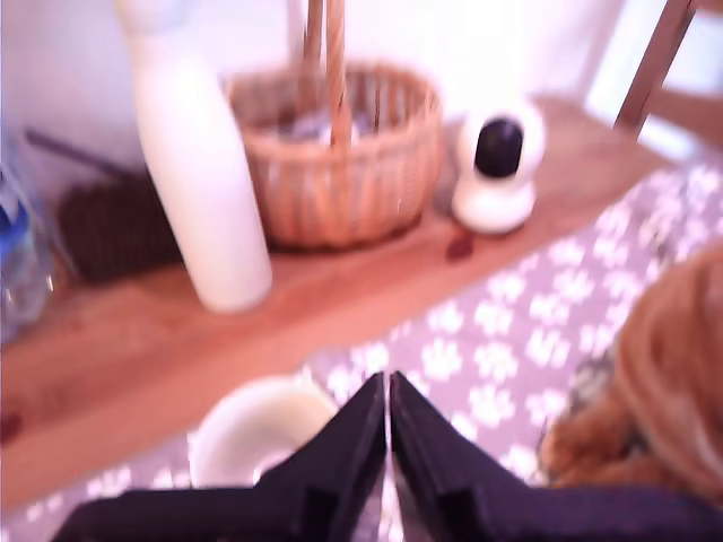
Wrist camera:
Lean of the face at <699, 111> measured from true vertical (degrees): 4 deg
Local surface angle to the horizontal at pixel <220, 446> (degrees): 87 deg
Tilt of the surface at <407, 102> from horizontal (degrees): 86 deg
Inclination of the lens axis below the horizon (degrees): 42 deg
